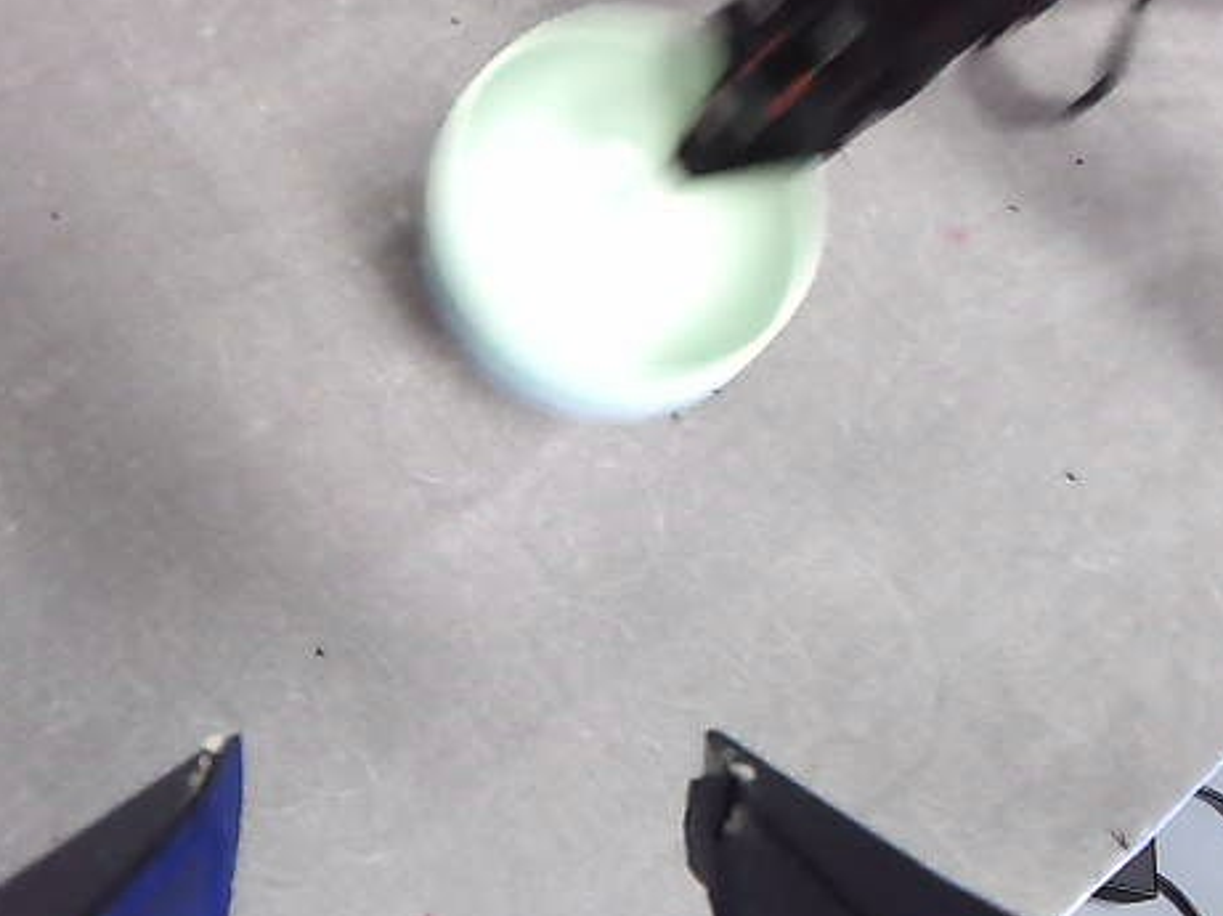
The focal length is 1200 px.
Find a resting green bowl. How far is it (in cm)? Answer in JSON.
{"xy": [606, 280], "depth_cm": 48.6}
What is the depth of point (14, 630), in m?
0.473
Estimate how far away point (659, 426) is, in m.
0.538
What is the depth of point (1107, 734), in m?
0.500
